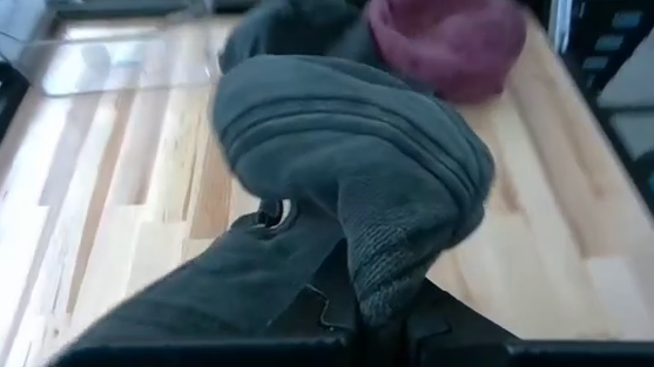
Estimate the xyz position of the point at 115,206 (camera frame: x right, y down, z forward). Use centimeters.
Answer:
(-22.5, 2.5, 40.7)

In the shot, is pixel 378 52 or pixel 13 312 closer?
pixel 13 312

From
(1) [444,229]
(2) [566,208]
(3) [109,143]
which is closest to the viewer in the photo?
(1) [444,229]

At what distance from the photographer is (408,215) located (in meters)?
0.097

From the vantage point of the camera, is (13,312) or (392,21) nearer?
(13,312)

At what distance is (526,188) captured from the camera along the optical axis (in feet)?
1.374

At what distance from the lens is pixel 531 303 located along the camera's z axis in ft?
1.138

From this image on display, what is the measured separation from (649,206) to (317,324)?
49.2 cm

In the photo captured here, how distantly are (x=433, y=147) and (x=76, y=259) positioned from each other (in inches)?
15.38

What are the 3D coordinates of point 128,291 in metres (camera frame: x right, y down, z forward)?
(-0.186, 0.101, 0.355)

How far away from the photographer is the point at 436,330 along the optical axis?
59mm

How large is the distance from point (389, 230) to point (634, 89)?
2.162m

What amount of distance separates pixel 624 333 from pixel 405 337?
383 mm

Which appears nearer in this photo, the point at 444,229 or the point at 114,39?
the point at 444,229

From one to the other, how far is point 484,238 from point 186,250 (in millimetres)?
302

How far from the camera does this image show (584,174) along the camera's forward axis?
16.91 inches

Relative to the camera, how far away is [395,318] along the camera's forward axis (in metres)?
0.071

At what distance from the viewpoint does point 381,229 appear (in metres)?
0.095

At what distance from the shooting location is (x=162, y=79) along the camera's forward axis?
0.517m

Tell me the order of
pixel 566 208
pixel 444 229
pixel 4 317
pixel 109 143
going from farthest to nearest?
pixel 109 143, pixel 566 208, pixel 4 317, pixel 444 229

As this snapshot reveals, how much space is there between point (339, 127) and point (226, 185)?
325 millimetres

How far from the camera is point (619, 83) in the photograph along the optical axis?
5.648 feet

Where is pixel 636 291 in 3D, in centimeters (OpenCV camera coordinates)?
(29.7, 10.4, 35.1)
